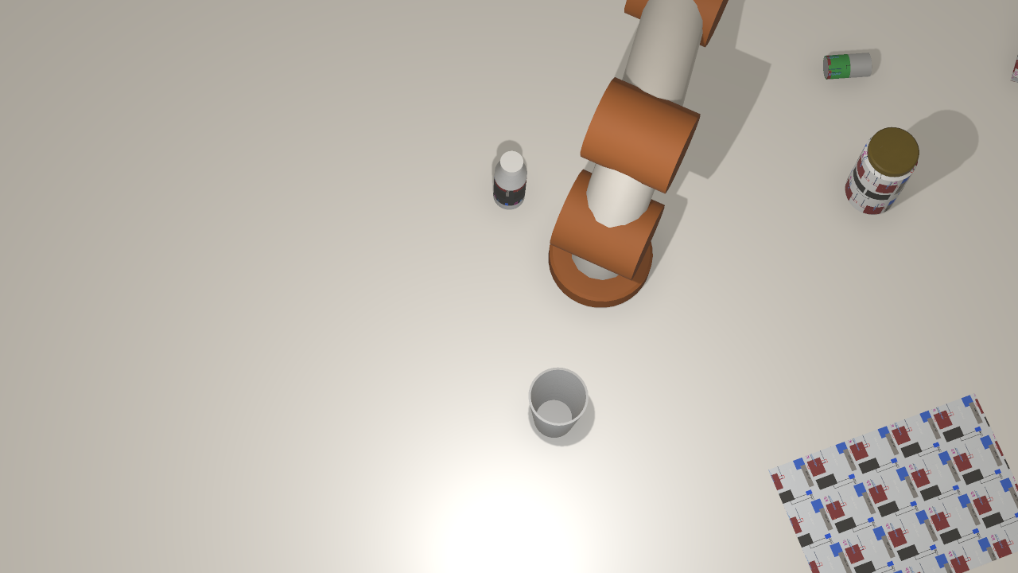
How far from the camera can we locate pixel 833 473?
2.447 metres

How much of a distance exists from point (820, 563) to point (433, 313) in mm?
597

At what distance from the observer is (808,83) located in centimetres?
262.3

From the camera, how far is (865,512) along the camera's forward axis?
2432 millimetres

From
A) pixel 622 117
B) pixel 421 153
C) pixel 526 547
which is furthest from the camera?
pixel 421 153

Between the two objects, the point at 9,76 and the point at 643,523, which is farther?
the point at 9,76

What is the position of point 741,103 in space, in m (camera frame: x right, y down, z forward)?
(0.322, -0.252, 2.610)

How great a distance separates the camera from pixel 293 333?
97.84 inches

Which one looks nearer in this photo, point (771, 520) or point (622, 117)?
point (622, 117)

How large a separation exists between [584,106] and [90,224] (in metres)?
0.689

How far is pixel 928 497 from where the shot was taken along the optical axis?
2441 mm

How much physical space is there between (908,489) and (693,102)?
1.976 feet

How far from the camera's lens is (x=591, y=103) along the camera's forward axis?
2.604m

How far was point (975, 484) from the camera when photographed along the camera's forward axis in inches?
96.39

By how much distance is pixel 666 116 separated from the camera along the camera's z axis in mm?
2250

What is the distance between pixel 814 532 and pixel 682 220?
453 millimetres

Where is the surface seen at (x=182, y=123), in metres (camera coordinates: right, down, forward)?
(-0.445, -0.222, 2.575)
